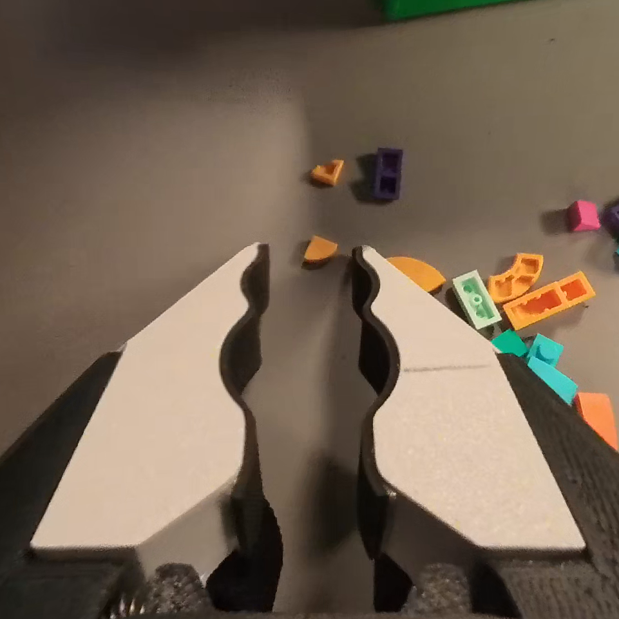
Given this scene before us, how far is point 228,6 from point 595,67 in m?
0.13

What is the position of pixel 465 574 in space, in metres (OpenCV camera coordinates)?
(0.019, 0.032, 0.064)

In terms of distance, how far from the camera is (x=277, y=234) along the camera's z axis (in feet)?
0.52

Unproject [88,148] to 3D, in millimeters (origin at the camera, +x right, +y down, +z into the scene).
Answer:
(-70, -51, 164)

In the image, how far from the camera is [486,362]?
0.09 meters

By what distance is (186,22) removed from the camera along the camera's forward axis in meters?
0.18

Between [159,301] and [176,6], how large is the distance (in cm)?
10.6

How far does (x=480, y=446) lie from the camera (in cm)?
7.7

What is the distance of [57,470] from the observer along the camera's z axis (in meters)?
0.07

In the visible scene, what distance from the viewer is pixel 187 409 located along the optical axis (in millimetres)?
84

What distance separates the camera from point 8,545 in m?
0.07

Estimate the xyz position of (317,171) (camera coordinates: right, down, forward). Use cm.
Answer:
(0.2, -4.3, 16.0)

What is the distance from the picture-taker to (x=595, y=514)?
0.222 feet

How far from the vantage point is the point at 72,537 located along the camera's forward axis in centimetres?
6.6
